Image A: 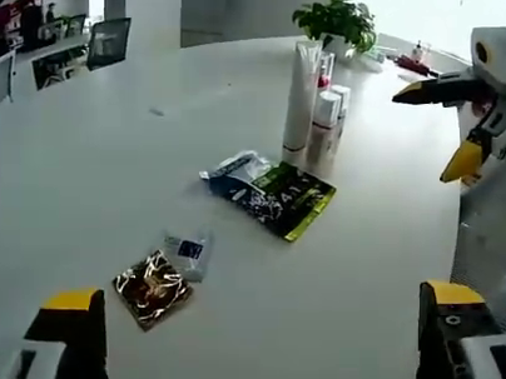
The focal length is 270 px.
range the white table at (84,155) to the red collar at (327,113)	15.7 inches
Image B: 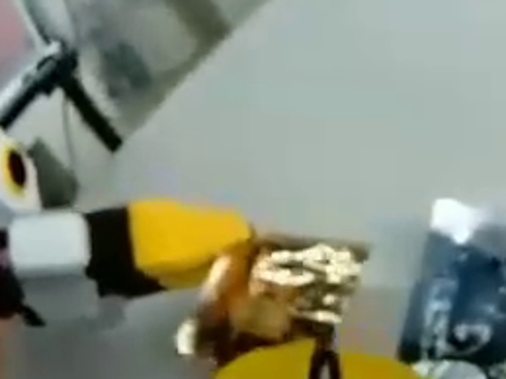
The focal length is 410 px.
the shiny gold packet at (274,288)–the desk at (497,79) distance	6.7 inches
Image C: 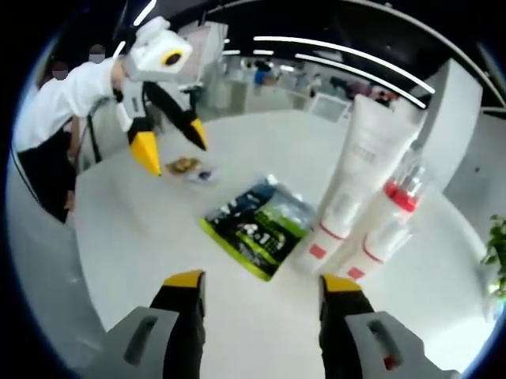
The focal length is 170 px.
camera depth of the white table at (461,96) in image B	8.0 inches
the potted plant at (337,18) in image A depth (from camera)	35.0 inches
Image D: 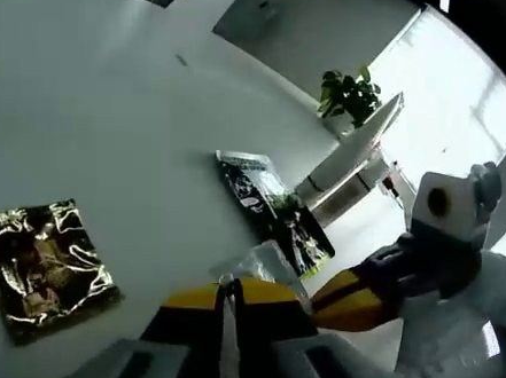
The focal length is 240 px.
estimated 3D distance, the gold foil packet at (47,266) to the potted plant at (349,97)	45.0 inches
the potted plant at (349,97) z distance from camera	38.7 inches
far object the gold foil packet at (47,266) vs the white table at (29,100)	the white table
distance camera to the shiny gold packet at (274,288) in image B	5.6 inches
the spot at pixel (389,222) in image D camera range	26.9 inches
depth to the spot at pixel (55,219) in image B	5.6 inches
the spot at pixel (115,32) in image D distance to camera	11.2 inches
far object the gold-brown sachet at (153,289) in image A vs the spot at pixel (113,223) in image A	the spot at pixel (113,223) in image A
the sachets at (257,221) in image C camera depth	9.0 inches
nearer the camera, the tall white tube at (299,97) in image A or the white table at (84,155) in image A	the tall white tube
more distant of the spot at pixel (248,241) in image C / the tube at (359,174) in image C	the spot at pixel (248,241) in image C
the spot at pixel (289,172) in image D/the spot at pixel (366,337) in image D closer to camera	the spot at pixel (366,337) in image D
